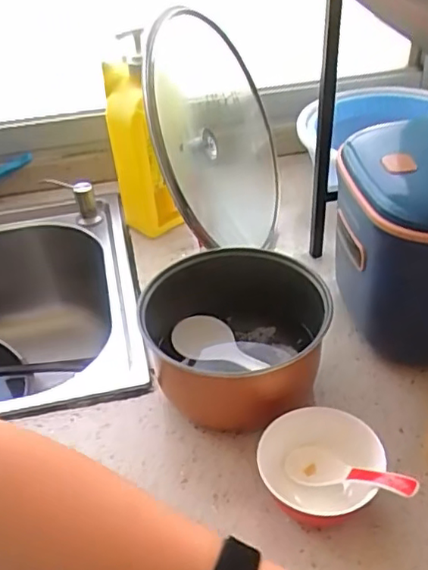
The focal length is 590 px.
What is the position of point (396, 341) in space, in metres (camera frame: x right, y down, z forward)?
(0.209, 0.064, 0.666)

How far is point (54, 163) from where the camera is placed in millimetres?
1003

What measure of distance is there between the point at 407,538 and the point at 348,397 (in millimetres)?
168

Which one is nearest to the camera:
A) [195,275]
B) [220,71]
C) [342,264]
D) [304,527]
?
[304,527]

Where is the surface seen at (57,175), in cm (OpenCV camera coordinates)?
(-25.7, -17.7, 100.0)

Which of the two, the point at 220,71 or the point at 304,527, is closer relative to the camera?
the point at 304,527

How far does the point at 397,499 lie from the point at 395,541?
39 mm

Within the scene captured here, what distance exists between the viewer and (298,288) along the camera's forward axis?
0.662 m

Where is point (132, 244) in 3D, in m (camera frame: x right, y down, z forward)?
(-0.123, -0.060, 0.908)

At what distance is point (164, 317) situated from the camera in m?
0.666

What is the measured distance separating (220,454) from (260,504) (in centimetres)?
7.1

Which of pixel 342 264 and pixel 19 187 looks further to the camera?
pixel 19 187

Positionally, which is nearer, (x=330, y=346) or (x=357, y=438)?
(x=357, y=438)

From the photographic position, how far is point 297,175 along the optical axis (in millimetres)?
1094

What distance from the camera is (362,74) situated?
3.439 ft

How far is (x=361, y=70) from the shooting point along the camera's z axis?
1049 mm

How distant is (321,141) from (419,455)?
390mm

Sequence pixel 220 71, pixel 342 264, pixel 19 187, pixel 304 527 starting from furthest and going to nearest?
pixel 19 187 > pixel 220 71 > pixel 342 264 > pixel 304 527

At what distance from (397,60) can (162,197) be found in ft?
1.675

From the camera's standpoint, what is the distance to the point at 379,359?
682mm

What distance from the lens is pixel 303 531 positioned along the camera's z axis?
0.519 metres

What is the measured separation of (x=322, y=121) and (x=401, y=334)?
271mm

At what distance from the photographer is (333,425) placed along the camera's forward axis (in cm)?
55.6
